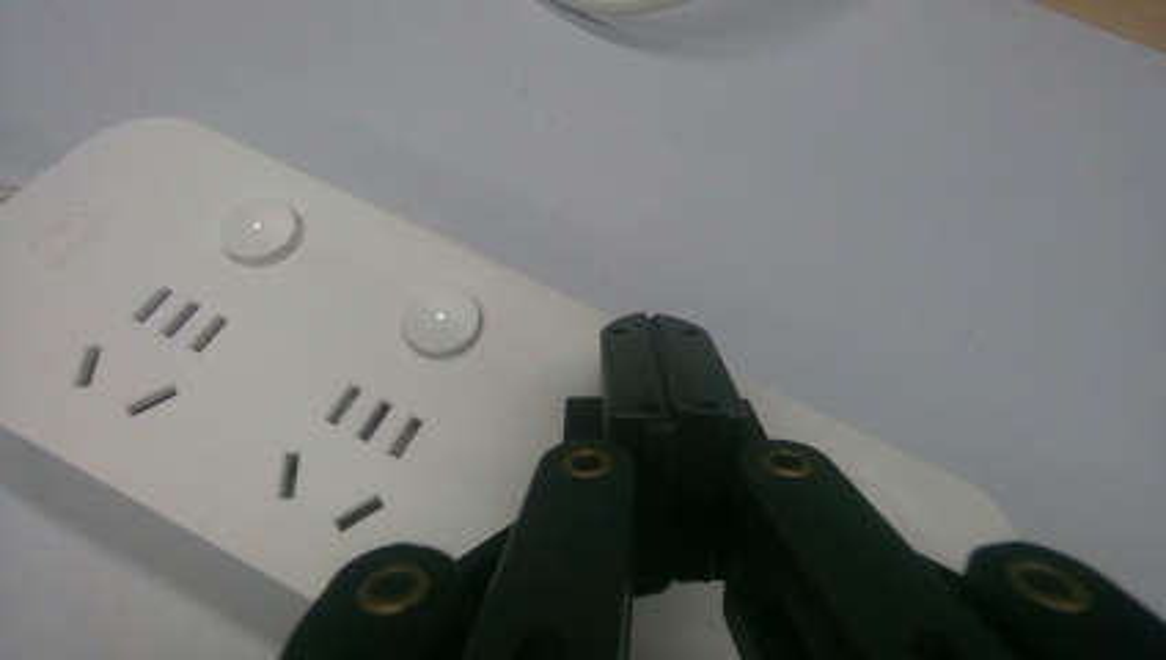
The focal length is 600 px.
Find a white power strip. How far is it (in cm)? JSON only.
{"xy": [284, 364], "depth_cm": 10.7}
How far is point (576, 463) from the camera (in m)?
0.074
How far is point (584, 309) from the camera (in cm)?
11.7
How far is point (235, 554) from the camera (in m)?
0.093
